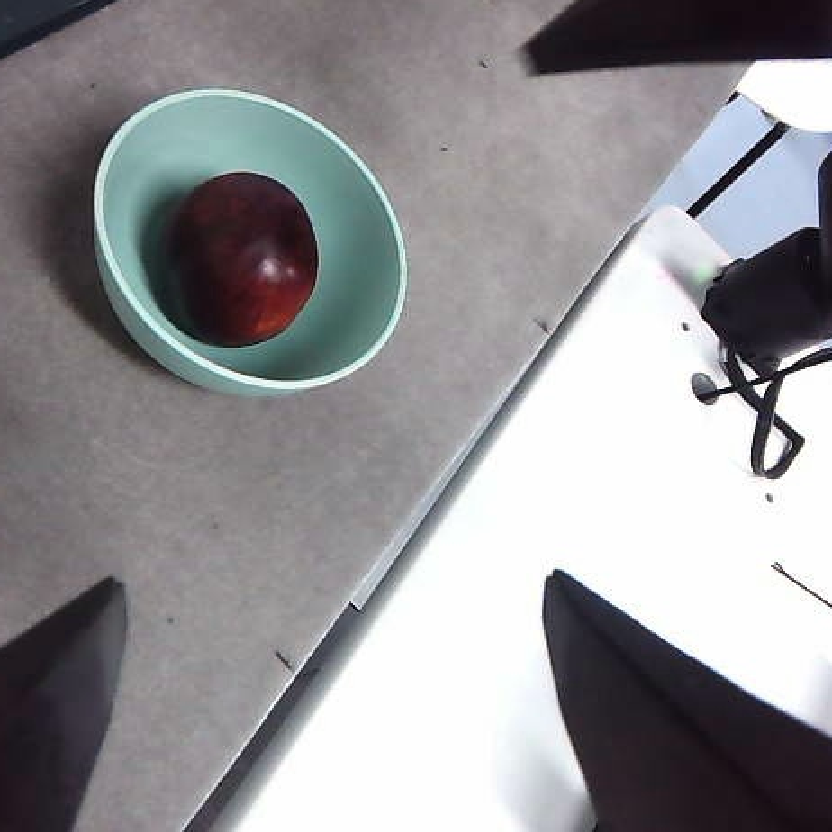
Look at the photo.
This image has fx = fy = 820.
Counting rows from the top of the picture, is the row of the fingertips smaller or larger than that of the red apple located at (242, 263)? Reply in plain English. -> The row number is larger for the fingertips.
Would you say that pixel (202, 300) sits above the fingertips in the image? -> Yes.
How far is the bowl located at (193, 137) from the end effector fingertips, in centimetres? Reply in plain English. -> From the fingertips, the distance to the bowl located at (193, 137) comes to 24.5 centimetres.
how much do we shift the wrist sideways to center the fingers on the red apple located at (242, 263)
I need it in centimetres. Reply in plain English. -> Lining my fingers up with the red apple located at (242, 263) takes a sideways move of 3.5 centimetres to the left.
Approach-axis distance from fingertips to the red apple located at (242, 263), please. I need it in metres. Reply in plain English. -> The axial distance from the jaws to the red apple located at (242, 263) is 0.185 metres.
